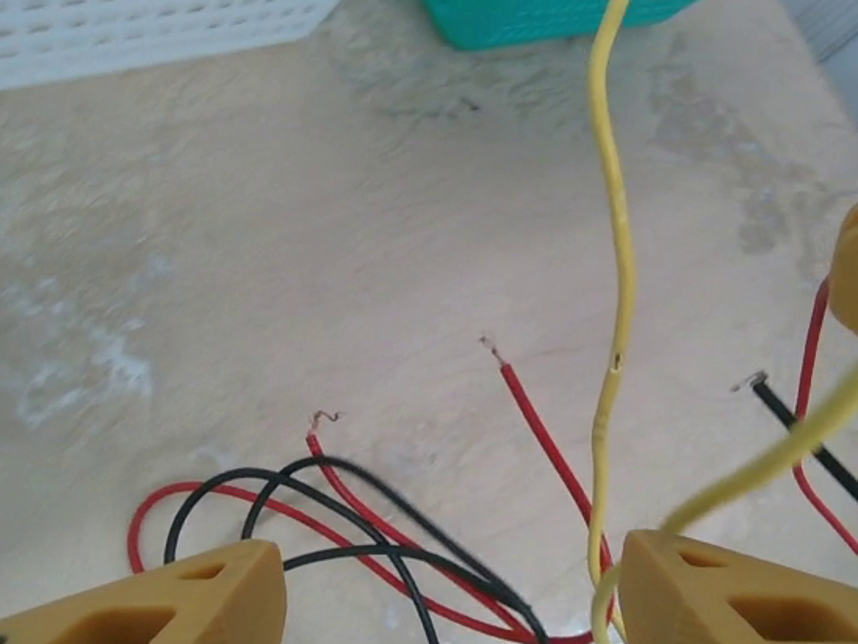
Query: Which way, and how far, should the hand shift sideways to be centered on the teal basket @ [481, 5], in cm? Digits only. Positive means right.
Result: 1.7
Query: how much to move the arm left or right and up or down so it lines up with the white basket @ [25, 24]
Answer in cm. Digits only. Use signs: + is right and up.
Result: [-13.2, 7.7]
Query: What forward advance puts the fingertips level with the white basket @ [25, 24], in cm? Digits only.
Result: 14.3
Query: If I'm looking through this camera, how far away is the teal basket @ [481, 5], in cm? Digits only.
Result: 29.6
